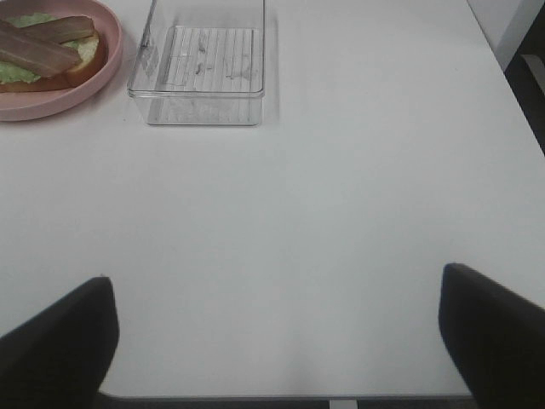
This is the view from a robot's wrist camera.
Is the plate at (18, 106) located at the right of the gripper, in this picture? Reply YES or NO. NO.
I need the approach-axis distance from the fingertips to the plate. Measure in millimeters. 359
